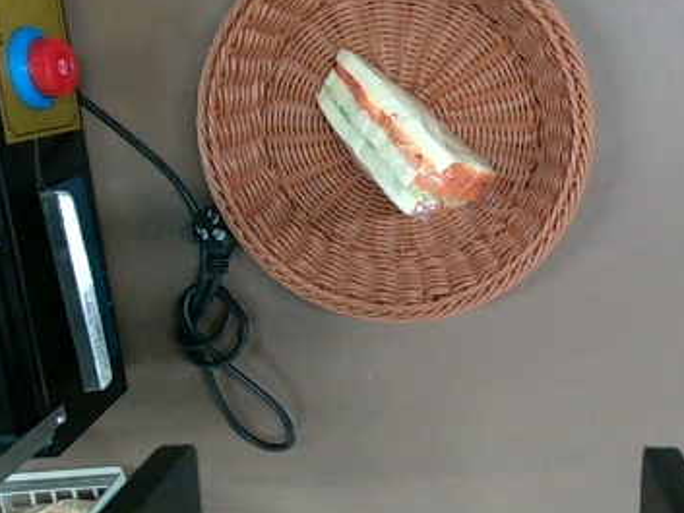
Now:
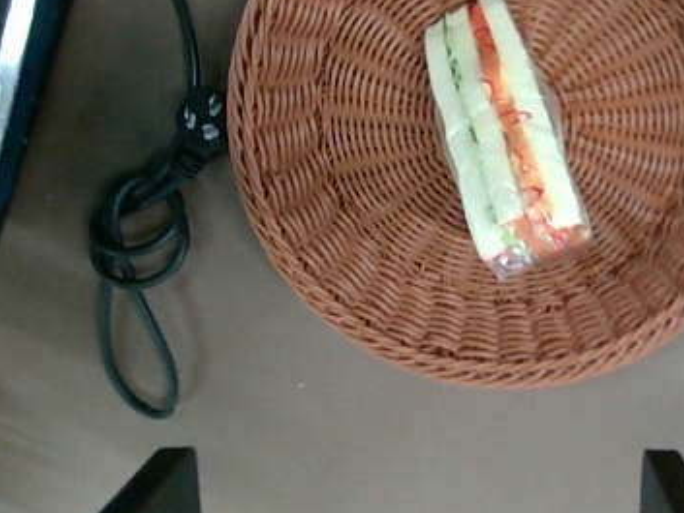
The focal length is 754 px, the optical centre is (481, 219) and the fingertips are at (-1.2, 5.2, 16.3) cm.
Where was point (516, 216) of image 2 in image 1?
[413, 178]
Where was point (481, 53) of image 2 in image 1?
[353, 92]
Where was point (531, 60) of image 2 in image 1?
[388, 80]
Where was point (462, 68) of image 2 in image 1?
[346, 108]
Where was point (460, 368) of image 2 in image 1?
[454, 300]
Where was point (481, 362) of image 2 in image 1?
[466, 290]
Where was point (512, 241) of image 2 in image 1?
[420, 194]
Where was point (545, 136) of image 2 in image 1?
[409, 121]
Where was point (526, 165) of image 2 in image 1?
[405, 144]
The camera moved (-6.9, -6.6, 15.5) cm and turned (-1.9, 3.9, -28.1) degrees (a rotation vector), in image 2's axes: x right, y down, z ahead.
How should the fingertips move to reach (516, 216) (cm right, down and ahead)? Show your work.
In image 1: (413, 178)
Lens distortion: small
Without the rotation = (413, 178) rotated by (1.9, -3.9, 28.1) degrees = (396, 114)
Disparity in x = 396 - 516 = -120 px
Pixels from centre = 396 - 481 = -85 px
Depth = (focal length * move right - pixels from centre * move ahead) / disparity = (754 * (-6.9) - (-85) * 15.5) / (-120) = (-5202.6 - (-1317.5)) / (-120) = -3885.1 / (-120) = 32.4 cm
Right of the camera = (x - centre x) * depth / focal length = (516 - 481) * 32.4 / 754 = 1.5 cm
Down from the camera = (y - centre y) * depth / focal length = (216 - 219) * 32.4 / 754 = -0.1 cm
From the fingertips = (right, down, depth) - fingertips = (1.5, -0.1, 32.4) - (-1.2, 5.2, 16.3) = (2.7, -5.3, 16.1) cm
Between the fingers? no
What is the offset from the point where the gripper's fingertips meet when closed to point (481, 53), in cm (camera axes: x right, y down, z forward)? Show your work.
In image 1: (353, 92)
Lens distortion: small
Without the rotation = (353, 92) rotated by (1.9, -3.9, 28.1) degrees = (383, 7)
Disparity in x = 383 - 481 = -98 px
Pixels from centre = 383 - 481 = -98 px
Depth = (focal length * move right - pixels from centre * move ahead) / disparity = (754 * (-6.9) - (-98) * 15.5) / (-98) = (-5202.6 - (-1519)) / (-98) = -3683.6 / (-98) = 37.6 cm
Right of the camera = (x - centre x) * depth / focal length = (481 - 481) * 37.6 / 754 = 0.0 cm
Down from the camera = (y - centre y) * depth / focal length = (53 - 219) * 37.6 / 754 = -8.3 cm
From the fingertips = (right, down, depth) - fingertips = (0.0, -8.3, 37.6) - (-1.2, 5.2, 16.3) = (1.2, -13.5, 21.3) cm
Between the fingers? no
